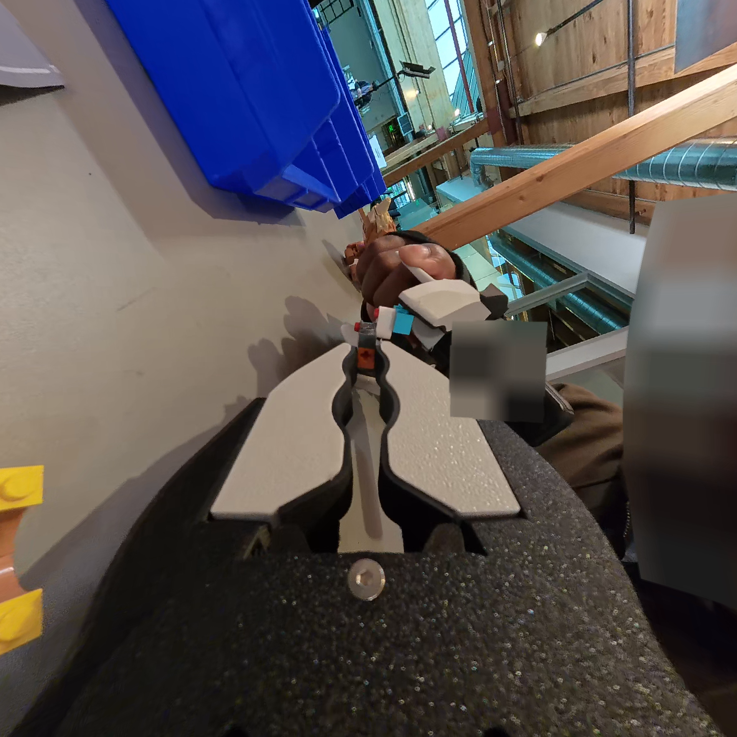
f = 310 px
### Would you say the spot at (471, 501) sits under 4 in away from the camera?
yes

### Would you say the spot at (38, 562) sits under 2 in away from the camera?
no

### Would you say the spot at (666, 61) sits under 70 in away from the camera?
no

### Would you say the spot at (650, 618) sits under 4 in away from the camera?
no

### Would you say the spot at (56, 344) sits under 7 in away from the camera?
yes

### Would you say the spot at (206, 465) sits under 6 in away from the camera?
yes

